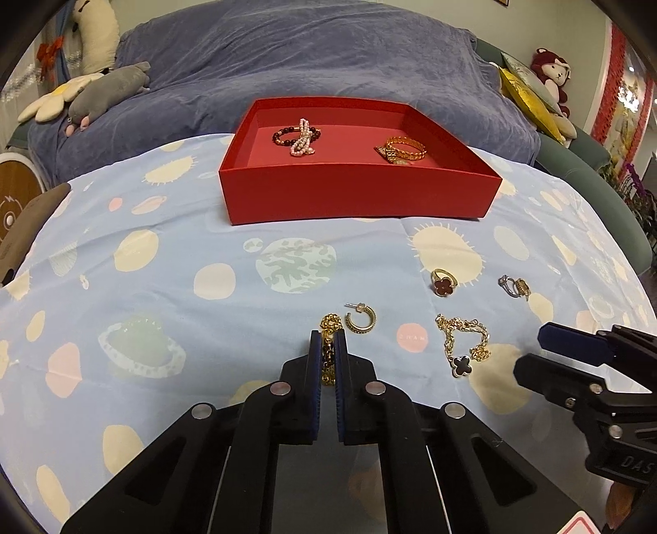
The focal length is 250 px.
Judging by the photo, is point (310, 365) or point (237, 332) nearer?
point (310, 365)

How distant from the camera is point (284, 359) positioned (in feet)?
0.42

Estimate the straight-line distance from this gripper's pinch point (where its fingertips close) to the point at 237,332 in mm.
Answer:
52

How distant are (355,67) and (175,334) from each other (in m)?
1.15

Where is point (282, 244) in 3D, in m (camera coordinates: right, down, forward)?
(-0.033, -0.022, 0.176)

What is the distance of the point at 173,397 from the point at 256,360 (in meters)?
0.05

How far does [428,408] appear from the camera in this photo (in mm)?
71

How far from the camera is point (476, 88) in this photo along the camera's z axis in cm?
84.3

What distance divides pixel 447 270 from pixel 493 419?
0.11 m

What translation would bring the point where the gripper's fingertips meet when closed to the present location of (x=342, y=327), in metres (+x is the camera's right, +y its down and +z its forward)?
(0.007, -0.006, 0.011)

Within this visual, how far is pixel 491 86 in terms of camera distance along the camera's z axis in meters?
0.88

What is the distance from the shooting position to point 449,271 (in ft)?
0.58

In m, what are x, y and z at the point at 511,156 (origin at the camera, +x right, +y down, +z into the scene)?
(0.766, -0.504, 0.784)

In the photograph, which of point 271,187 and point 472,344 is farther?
point 271,187

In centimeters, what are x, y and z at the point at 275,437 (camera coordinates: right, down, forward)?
(-1.5, 4.6, 6.1)

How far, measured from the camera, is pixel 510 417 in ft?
0.35

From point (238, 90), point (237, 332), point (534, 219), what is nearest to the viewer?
point (237, 332)

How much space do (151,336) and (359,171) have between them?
17.4cm

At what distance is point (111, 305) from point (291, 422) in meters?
0.16

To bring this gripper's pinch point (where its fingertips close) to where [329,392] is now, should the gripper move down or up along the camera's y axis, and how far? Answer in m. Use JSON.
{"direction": "down", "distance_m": 0.023}

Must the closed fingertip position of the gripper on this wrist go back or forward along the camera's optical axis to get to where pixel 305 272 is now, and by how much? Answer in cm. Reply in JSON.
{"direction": "forward", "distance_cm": 3.2}

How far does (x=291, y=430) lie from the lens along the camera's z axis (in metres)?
0.06

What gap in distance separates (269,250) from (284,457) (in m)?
0.13

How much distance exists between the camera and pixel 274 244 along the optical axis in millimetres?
176

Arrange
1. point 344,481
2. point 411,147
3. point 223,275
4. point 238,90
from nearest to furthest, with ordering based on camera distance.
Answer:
point 344,481, point 223,275, point 411,147, point 238,90

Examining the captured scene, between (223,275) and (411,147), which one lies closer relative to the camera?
(223,275)

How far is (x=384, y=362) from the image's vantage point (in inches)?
5.14
